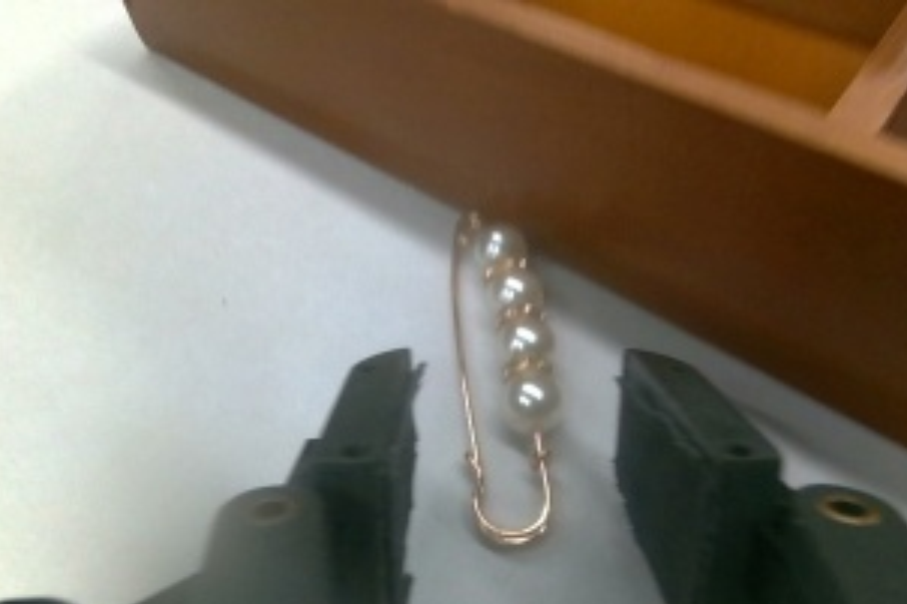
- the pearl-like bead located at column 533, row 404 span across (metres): 0.011
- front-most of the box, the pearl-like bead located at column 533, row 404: box
